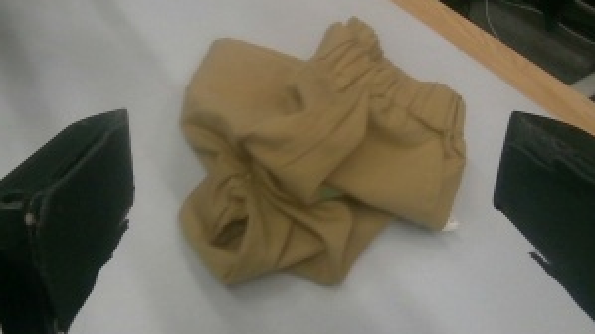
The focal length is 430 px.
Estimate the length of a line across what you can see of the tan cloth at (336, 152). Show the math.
Real span ≈ 17.7 cm
Edges: (196, 152), (464, 152)
Span in the image = 464 - 196 = 268 px
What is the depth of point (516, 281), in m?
0.28
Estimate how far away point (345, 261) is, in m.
0.27
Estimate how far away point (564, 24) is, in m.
1.72
